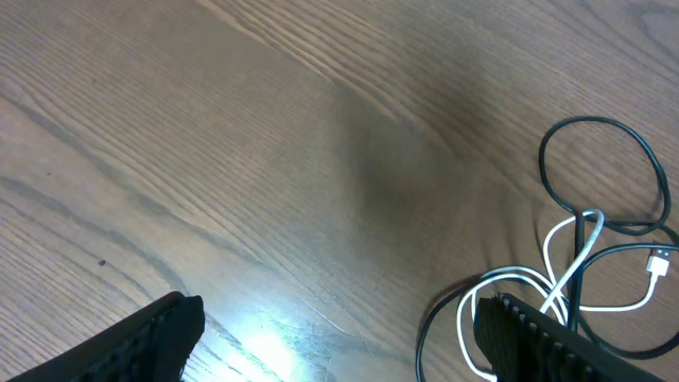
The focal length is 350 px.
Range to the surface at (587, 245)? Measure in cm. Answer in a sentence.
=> In this image, the depth of the surface at (587, 245) is roughly 31.2 cm.
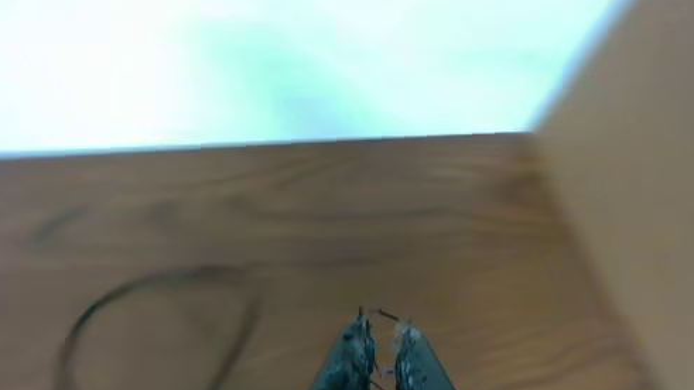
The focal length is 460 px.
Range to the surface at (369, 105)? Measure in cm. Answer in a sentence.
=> In this image, the depth of the surface at (369, 105) is roughly 47.9 cm.
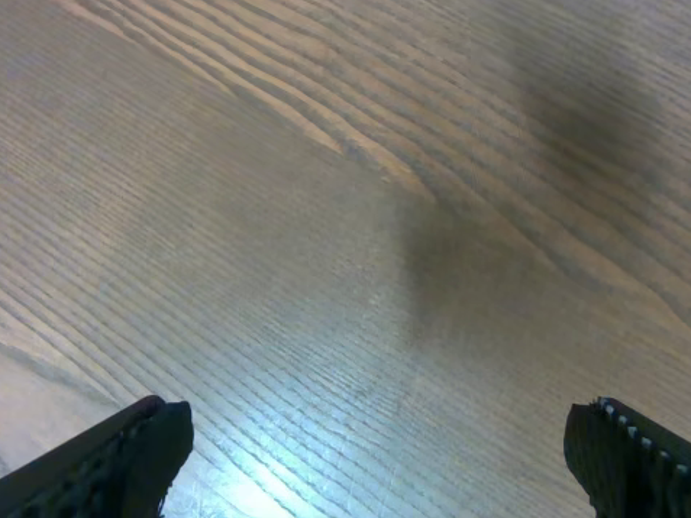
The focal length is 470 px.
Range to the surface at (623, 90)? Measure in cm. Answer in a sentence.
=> In this image, the depth of the surface at (623, 90) is roughly 25.6 cm.
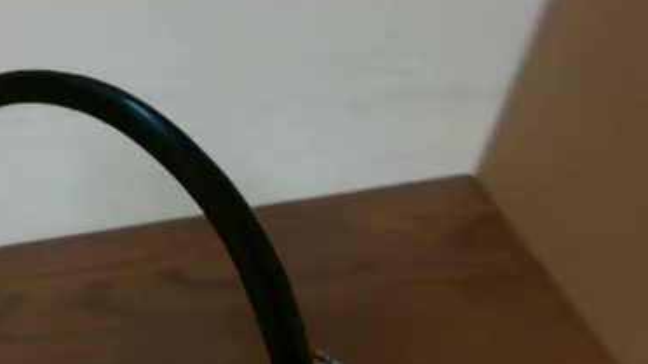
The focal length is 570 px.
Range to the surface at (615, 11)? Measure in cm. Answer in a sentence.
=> In this image, the depth of the surface at (615, 11) is roughly 50.5 cm.
